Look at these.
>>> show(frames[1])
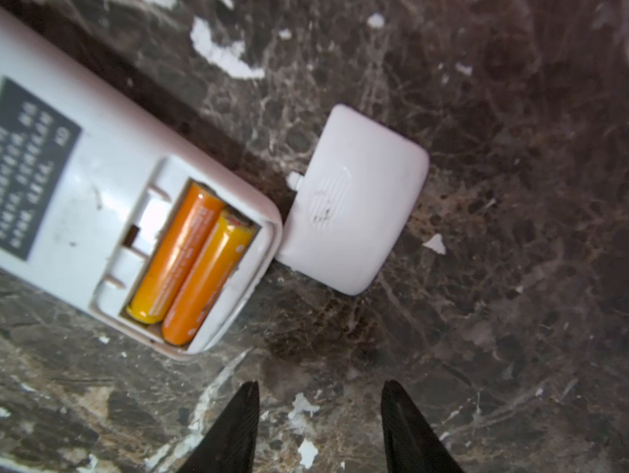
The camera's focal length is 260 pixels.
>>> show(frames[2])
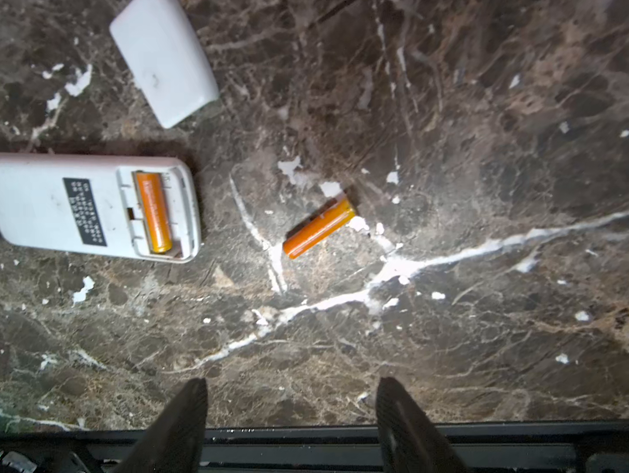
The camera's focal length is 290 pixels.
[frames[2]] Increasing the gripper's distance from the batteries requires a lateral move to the right.
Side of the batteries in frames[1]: left.
